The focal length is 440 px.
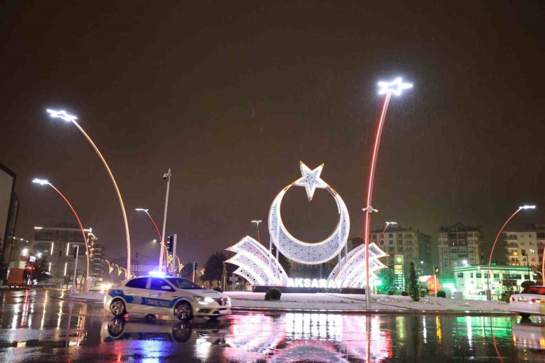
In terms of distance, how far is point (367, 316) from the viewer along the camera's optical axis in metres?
20.5

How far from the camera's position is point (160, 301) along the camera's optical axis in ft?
49.7

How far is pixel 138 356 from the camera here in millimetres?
8203

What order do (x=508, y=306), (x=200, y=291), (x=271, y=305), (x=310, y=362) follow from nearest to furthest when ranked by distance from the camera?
(x=310, y=362), (x=200, y=291), (x=271, y=305), (x=508, y=306)

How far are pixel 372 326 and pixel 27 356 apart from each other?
35.4 ft

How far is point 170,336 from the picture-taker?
36.9ft

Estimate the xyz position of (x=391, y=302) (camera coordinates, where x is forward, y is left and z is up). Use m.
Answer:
(32.22, -8.65, -8.82)

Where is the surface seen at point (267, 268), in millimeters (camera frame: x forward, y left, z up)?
(40469, 415, -7988)

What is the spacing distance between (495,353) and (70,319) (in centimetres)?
1275

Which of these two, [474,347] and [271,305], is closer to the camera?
[474,347]

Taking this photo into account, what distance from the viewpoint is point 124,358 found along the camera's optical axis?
7.98m

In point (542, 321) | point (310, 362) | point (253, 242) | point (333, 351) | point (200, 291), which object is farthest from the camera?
point (253, 242)

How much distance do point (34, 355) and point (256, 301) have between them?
21049mm

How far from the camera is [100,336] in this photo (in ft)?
35.5

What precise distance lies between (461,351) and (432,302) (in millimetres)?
24574

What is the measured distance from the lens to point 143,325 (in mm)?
13539

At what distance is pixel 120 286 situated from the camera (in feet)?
52.6

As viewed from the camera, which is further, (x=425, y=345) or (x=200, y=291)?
(x=200, y=291)

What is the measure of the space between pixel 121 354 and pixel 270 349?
9.79ft

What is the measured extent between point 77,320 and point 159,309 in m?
2.60

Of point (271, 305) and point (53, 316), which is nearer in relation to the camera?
point (53, 316)

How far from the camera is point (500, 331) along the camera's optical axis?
47.5 feet

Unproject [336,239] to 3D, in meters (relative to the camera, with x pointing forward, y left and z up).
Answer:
(40.78, -5.93, -5.38)
